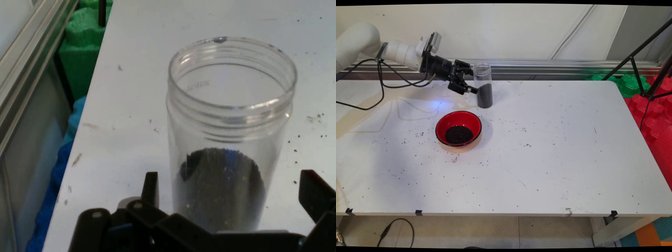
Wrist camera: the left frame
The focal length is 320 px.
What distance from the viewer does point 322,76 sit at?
44.2 cm

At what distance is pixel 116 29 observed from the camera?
570 mm

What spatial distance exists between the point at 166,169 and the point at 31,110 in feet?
1.547

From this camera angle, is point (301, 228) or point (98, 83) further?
point (98, 83)

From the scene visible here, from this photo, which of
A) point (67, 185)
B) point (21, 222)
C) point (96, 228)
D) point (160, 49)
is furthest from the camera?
point (21, 222)

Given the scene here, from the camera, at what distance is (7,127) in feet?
1.511

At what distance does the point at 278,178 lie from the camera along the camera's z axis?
12.78 inches

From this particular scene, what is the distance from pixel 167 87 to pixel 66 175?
0.182 m

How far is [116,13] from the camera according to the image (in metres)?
0.618

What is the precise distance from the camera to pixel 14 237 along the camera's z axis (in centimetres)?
60.9

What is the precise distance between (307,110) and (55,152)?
64.0 centimetres

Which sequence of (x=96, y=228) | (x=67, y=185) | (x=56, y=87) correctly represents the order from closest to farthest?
(x=96, y=228) → (x=67, y=185) → (x=56, y=87)

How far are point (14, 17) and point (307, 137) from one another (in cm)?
58.3

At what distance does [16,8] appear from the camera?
64.8 centimetres

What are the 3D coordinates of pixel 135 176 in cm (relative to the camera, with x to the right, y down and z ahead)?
(-3.4, 5.3, 33.6)

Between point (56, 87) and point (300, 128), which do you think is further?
point (56, 87)

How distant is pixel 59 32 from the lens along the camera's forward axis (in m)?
0.684

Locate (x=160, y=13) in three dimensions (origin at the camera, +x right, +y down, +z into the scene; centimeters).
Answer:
(-1.4, -21.4, 60.9)

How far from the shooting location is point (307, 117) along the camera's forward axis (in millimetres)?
386

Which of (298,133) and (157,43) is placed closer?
(298,133)

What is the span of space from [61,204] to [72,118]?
1.410ft

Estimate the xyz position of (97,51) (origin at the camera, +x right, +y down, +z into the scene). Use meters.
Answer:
(-0.154, -0.163, 0.700)

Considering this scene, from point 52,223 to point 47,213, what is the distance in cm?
25.8
